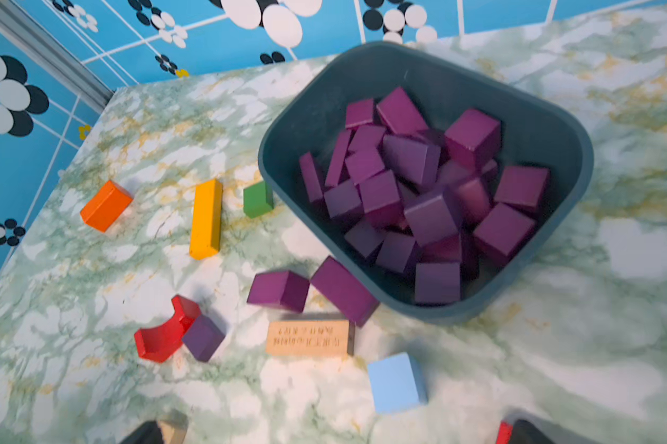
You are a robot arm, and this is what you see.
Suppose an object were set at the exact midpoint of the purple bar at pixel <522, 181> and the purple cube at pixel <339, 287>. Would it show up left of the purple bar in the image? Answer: yes
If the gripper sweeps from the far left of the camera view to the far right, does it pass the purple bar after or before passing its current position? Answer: after
